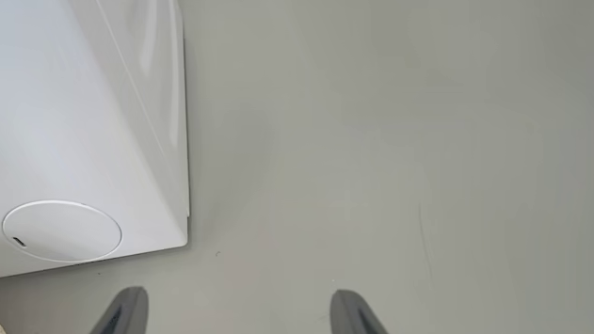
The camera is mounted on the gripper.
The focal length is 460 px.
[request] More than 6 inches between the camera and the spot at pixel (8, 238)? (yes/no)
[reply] yes
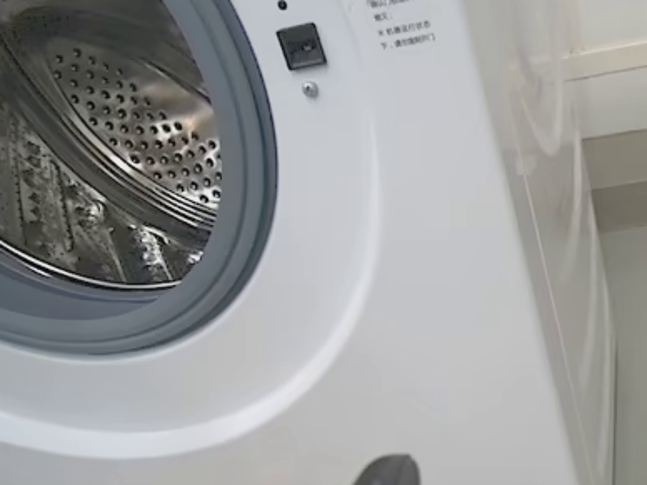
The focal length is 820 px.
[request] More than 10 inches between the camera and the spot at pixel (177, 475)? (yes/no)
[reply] yes
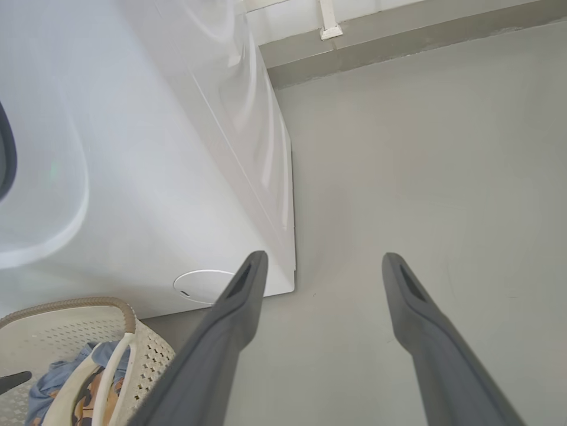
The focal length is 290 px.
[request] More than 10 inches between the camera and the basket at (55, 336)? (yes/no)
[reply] yes
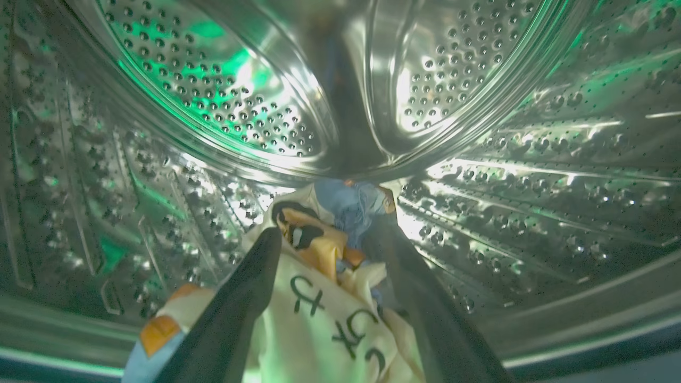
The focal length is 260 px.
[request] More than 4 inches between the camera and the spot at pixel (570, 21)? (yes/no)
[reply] yes
